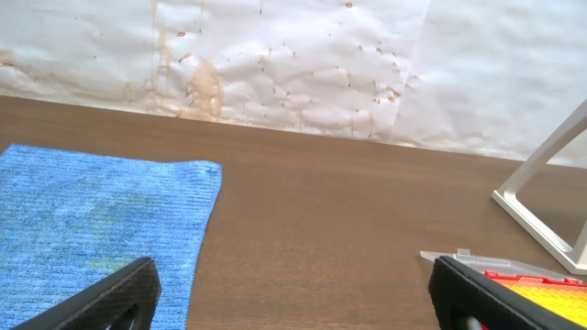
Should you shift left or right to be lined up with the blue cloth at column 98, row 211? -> Left
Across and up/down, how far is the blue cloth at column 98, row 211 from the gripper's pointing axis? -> Left 0.225 m, then down 0.120 m
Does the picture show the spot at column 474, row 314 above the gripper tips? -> No
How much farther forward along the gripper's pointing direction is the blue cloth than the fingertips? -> 0.190 m
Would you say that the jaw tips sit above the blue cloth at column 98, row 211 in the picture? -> No
